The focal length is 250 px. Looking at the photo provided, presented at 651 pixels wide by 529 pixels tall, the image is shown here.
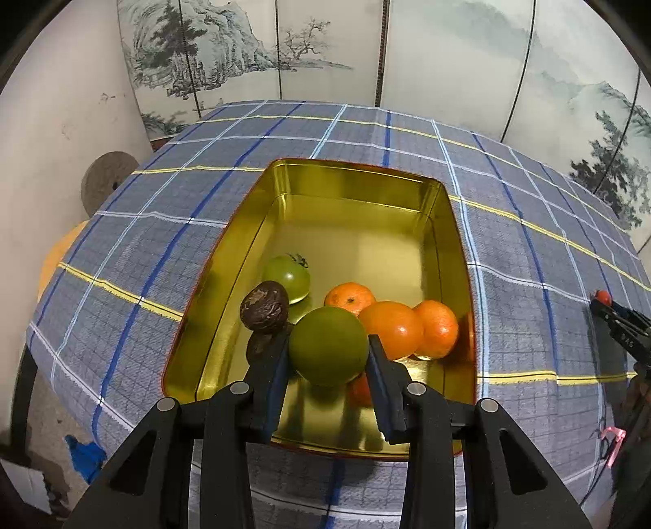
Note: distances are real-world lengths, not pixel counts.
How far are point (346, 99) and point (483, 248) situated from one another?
0.848 meters

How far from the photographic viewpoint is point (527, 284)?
20.6 cm

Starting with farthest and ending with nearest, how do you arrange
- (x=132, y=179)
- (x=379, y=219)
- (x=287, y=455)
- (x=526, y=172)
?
(x=526, y=172)
(x=132, y=179)
(x=379, y=219)
(x=287, y=455)

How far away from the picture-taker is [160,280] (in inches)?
8.11

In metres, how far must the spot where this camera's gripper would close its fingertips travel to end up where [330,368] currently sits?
0.032

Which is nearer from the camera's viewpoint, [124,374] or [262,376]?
[262,376]

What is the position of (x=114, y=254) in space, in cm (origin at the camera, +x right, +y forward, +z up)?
(-26.0, 22.5, 2.6)

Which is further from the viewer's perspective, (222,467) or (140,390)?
(140,390)

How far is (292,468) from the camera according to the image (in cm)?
12.5

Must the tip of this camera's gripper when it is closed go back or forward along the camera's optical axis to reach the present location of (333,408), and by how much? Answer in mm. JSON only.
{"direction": "forward", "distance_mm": 19}

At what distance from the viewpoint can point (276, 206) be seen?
0.839 feet

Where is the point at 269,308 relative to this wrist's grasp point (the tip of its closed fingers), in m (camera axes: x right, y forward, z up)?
(-0.033, 0.014, 0.015)

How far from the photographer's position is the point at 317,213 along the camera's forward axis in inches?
9.93

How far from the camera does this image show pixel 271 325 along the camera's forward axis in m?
0.146

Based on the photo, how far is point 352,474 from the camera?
123 mm

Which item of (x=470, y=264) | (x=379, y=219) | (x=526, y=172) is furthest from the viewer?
(x=526, y=172)

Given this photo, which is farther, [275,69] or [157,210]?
[275,69]

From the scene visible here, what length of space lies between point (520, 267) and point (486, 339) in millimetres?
115

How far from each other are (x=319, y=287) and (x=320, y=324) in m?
0.100

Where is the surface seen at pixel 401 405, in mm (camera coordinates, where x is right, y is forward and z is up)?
(25, 72, -43)

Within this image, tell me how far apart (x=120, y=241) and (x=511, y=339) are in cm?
44.4

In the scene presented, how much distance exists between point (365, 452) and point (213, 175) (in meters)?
0.358

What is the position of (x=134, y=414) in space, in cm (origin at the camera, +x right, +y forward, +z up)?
(-15.4, 13.2, -11.2)

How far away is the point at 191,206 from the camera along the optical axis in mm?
268

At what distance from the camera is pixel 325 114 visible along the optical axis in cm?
44.0

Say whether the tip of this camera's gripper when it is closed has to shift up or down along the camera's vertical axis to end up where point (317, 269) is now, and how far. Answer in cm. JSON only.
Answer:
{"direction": "up", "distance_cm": 4.0}

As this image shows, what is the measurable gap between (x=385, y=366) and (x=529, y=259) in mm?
267
